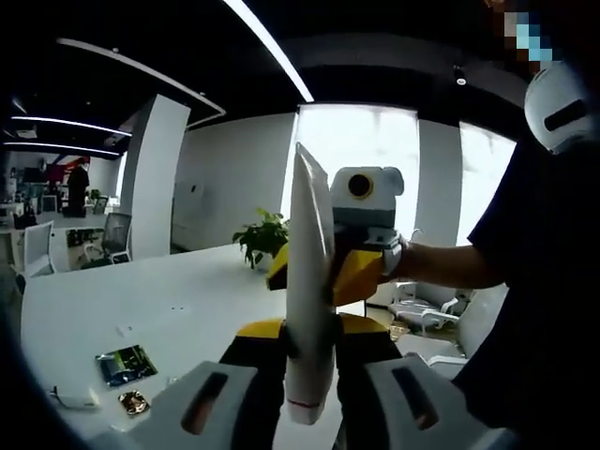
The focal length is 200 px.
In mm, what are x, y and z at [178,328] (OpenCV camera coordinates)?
(-377, 312, 449)

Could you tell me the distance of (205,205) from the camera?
3059mm

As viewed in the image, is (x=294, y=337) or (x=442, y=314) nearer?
(x=294, y=337)

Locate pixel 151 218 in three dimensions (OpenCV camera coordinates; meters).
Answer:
(-2.220, -0.093, 2.258)

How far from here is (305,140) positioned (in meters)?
2.619

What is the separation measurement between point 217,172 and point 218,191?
33.5 cm

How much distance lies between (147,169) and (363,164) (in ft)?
9.722

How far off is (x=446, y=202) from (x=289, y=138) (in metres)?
2.327

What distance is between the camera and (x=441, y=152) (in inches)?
79.32

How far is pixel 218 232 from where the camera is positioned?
9.779 ft

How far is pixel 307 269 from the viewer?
94 millimetres

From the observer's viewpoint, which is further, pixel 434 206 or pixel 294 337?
pixel 434 206

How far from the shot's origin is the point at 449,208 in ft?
6.576

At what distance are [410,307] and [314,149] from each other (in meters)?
2.240

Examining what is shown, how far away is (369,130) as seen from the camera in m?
2.332

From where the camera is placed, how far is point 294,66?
4.977ft
